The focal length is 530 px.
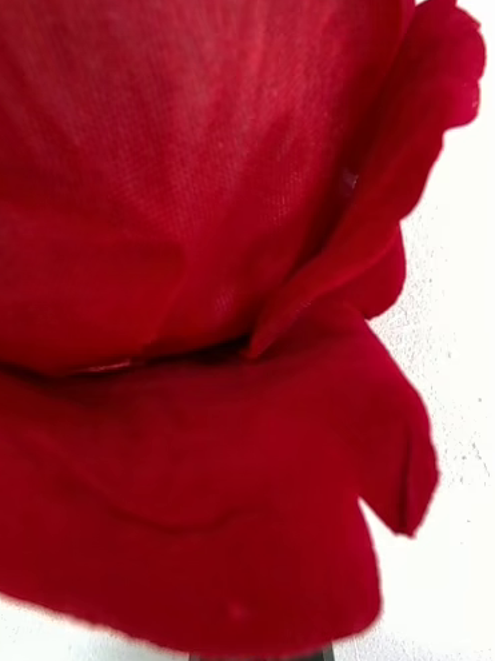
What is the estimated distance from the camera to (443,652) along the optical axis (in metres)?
0.10

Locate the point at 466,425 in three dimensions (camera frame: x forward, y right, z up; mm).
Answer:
(96, 40, -17)

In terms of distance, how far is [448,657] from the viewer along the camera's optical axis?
103 mm

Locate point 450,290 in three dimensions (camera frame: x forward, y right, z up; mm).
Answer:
(92, 36, 7)

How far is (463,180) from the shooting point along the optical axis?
89 millimetres

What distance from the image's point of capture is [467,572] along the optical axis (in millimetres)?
101

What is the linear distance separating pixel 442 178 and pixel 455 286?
0.74 inches

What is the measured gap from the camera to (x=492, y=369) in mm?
95

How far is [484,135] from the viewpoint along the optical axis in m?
0.09

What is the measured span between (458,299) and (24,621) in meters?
0.10

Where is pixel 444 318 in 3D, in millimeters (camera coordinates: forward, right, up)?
(93, 35, 2)

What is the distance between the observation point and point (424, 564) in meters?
0.10

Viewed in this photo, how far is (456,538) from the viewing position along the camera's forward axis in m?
0.10

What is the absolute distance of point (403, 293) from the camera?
0.09 metres

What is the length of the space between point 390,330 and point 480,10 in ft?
0.18

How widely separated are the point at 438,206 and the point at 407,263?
11mm
